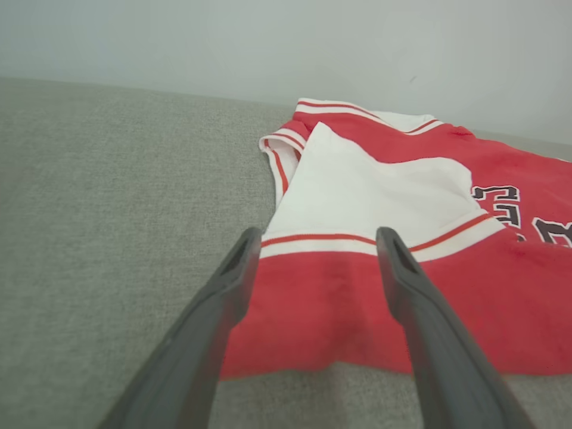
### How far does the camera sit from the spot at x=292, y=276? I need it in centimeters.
12.7

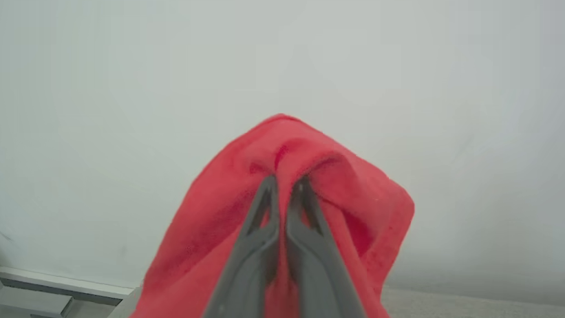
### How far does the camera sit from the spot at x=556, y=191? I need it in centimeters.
39.5

